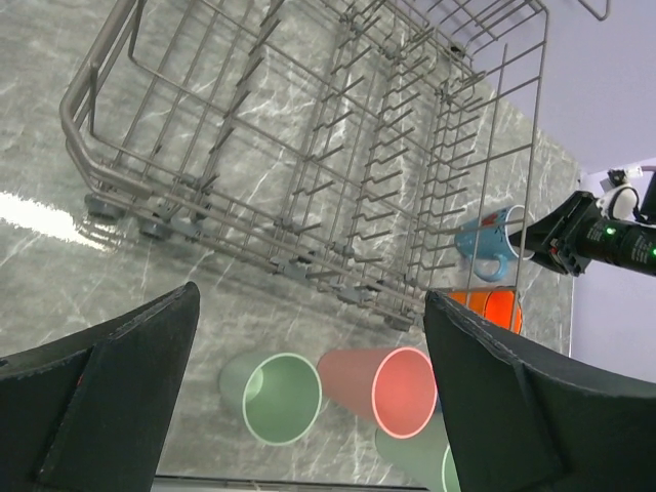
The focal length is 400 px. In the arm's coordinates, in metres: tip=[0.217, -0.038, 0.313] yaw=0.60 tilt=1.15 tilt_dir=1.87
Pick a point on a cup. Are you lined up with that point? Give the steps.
Cup: pixel (272, 390)
Spot straight below the gripper: (153, 309)
Error right in the picture ≈ 0.124 m
Error up in the picture ≈ -0.082 m
Picture right, in the arm's axes = (cos(yaw), sin(yaw)) = (cos(0.60), sin(0.60)) = (0.825, 0.565)
Picture up, in the arm's axes = (-sin(yaw), cos(yaw)) = (-0.565, 0.825)
Move = error right × picture right + error up × picture up = 0.124 × (0.825, 0.565) + (-0.082) × (-0.565, 0.825) = (0.149, 0.002) m
Target = tip + move = (0.217, -0.038) + (0.149, 0.002) = (0.366, -0.036) m
Length of the move = √(0.149² + 0.002²) = 0.149 m
Lined up (within 0.02 m)? 0.149 ≥ 0.02, so no
